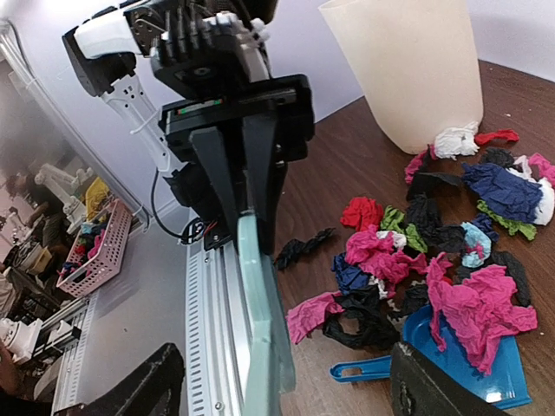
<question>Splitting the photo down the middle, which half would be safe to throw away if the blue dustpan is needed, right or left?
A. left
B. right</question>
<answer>A</answer>
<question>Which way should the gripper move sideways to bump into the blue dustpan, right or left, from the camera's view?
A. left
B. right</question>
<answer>B</answer>
